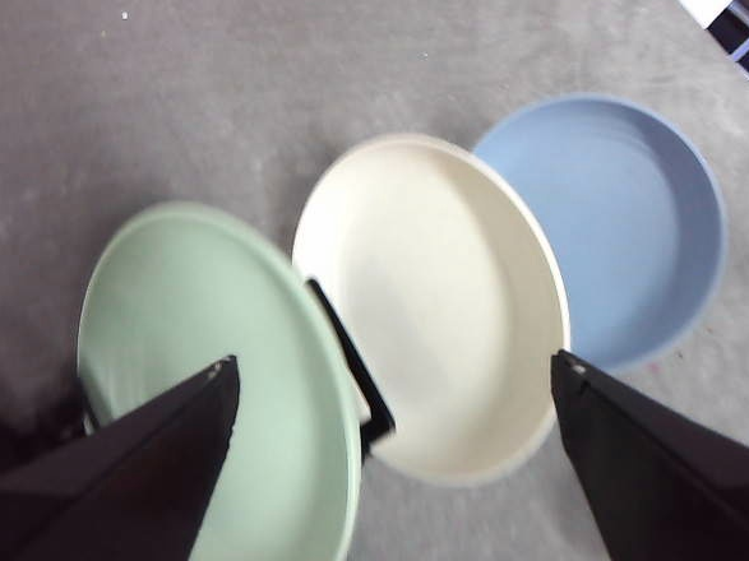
How far back from the lens is the green plate at (197, 319)? Approx. 29.6 centimeters.
How far is the green plate at (197, 319) displaced sideways from the gripper fingers? Left by 10.1 centimeters.
